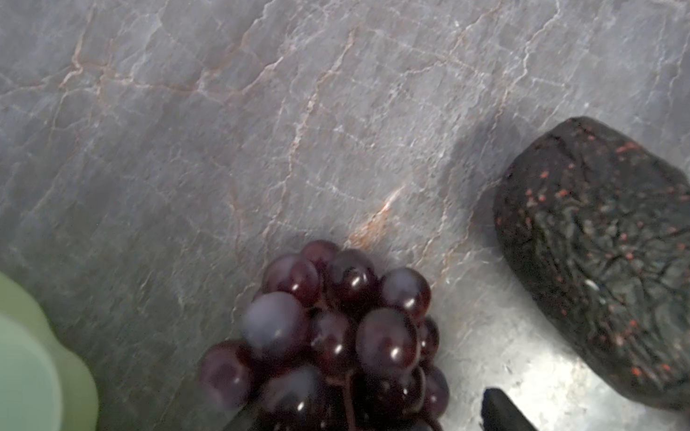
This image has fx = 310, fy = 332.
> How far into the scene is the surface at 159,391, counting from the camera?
5.6 inches.
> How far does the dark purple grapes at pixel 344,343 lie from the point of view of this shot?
3.5 inches.
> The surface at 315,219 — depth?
5.5 inches.
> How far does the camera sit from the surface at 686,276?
2.8 inches.
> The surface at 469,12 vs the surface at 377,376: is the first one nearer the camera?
No.
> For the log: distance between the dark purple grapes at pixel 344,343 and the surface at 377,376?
0.5 inches.
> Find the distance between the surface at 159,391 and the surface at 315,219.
3.9 inches.
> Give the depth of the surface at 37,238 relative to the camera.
6.4 inches.
